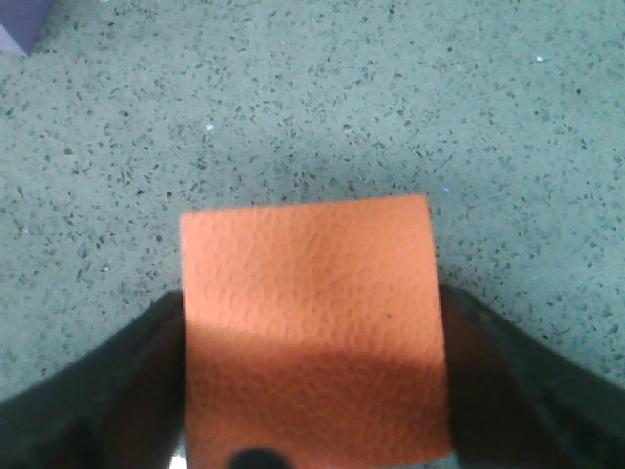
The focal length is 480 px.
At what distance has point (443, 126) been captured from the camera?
191 millimetres

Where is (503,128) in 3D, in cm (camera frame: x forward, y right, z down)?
(19.2, 7.6, -3.4)

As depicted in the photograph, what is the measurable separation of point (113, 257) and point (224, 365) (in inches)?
3.43

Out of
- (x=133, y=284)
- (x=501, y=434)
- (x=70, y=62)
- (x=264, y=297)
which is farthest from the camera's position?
(x=70, y=62)

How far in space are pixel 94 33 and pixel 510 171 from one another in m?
0.173

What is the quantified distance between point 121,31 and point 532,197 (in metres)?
0.174

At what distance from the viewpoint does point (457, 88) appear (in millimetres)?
195

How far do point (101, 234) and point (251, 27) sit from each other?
101 millimetres

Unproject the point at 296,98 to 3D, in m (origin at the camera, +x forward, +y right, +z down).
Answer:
(0.190, -0.007, -0.046)

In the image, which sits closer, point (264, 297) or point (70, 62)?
point (264, 297)

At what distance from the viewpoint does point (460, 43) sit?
0.201 meters

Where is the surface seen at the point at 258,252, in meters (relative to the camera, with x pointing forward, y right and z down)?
(0.111, -0.013, 0.009)

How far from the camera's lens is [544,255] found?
17.9 cm

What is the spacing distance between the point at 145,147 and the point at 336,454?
13.0cm

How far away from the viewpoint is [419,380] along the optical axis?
0.348 feet

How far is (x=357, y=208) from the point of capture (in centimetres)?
11.5

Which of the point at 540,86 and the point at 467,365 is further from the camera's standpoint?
the point at 540,86

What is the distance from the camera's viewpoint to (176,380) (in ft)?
0.320

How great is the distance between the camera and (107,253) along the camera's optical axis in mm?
170

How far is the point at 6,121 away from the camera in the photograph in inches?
7.10

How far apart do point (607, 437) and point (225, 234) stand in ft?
0.264

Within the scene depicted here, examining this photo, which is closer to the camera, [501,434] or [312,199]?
[501,434]

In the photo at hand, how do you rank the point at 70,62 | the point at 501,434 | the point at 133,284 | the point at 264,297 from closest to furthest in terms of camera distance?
1. the point at 501,434
2. the point at 264,297
3. the point at 133,284
4. the point at 70,62
